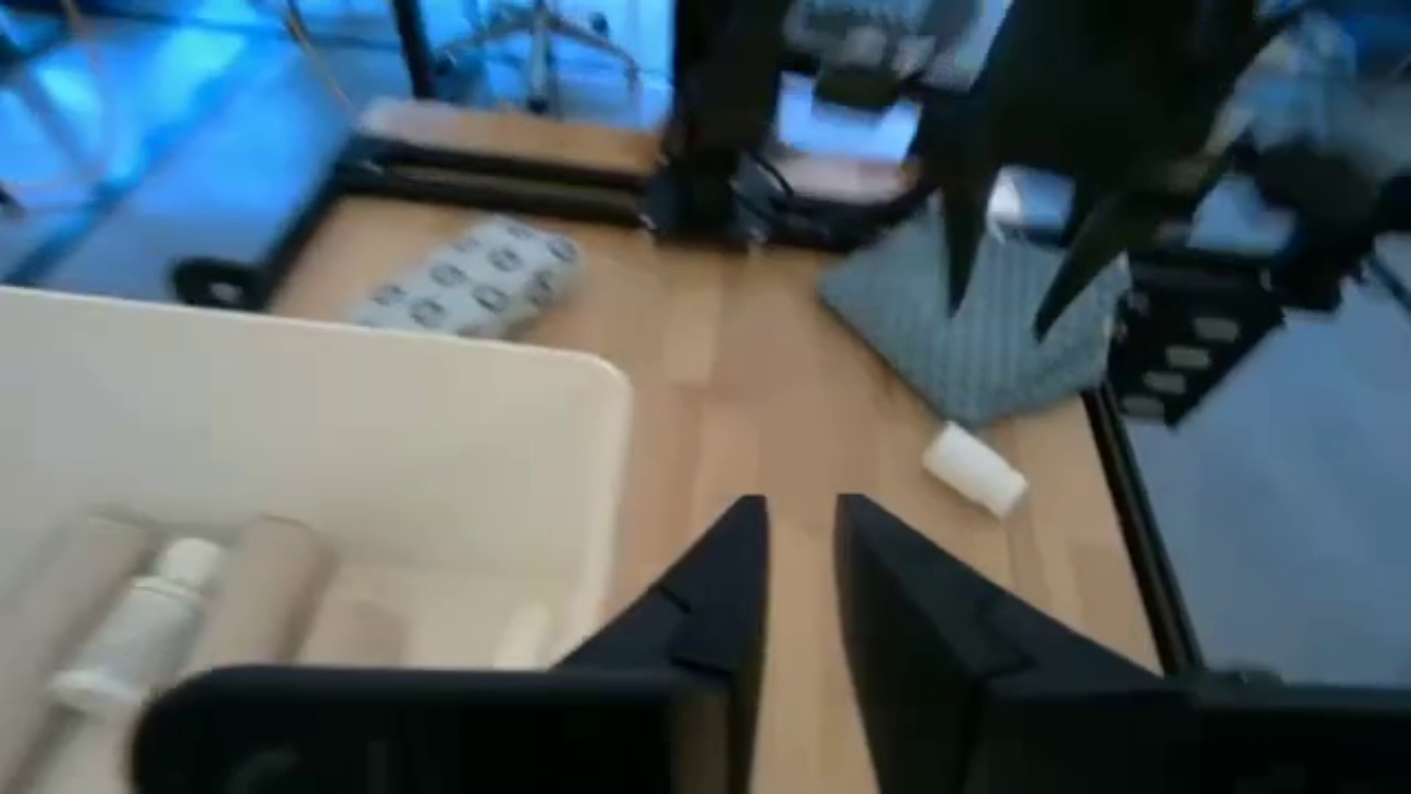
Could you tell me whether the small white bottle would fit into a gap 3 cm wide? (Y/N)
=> N
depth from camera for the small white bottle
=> ~54 cm
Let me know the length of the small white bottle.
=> ~7 cm
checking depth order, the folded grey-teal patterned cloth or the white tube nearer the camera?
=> the white tube
